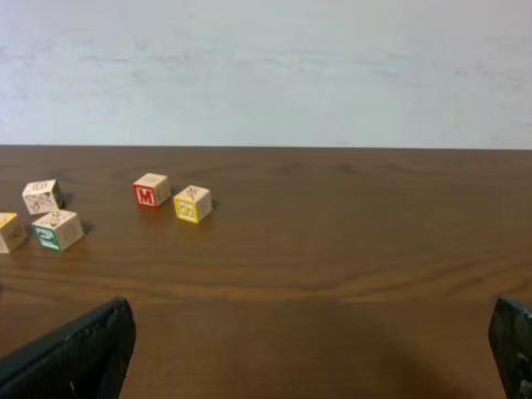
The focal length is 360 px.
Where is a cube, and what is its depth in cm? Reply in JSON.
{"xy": [57, 227], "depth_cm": 35.6}
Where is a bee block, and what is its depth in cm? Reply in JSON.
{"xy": [41, 194], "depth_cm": 40.9}
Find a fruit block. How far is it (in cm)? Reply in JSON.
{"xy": [0, 236], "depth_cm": 35.4}
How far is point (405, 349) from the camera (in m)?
0.278
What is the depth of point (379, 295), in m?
0.327
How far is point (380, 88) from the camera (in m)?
0.565
